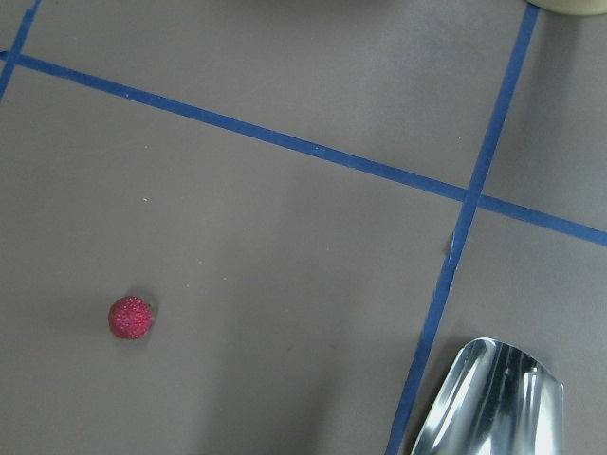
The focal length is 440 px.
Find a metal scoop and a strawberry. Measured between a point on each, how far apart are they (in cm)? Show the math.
Metal scoop: at (493, 398), depth ≈ 30.3 cm
Strawberry: at (131, 317), depth ≈ 31.7 cm
Offset across the image ≈ 26.1 cm
Depth offset = 31.7 - 30.3 = 1.4 cm
Straight-line distance = √(offset across the image² + depth offset²) = √(26.1² + 1.4²) = 26.1 cm
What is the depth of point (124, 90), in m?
0.363
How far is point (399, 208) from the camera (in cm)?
33.2
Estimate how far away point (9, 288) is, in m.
0.356
